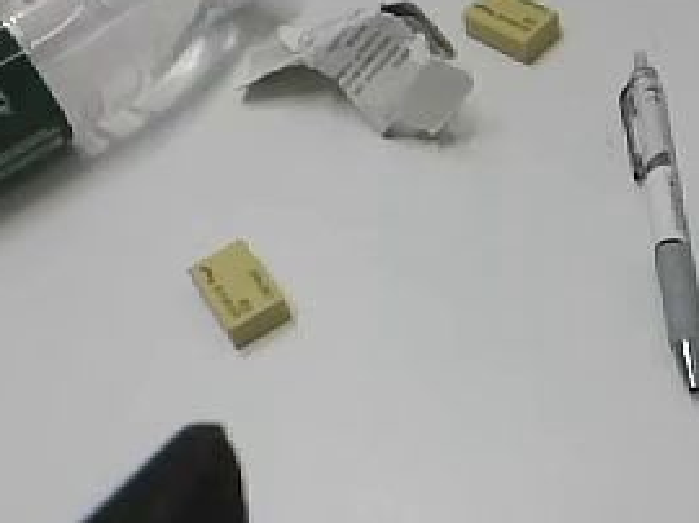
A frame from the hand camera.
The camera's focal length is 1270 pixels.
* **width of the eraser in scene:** 22 millimetres.
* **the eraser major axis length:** 34 millimetres.
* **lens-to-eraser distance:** 418 millimetres.
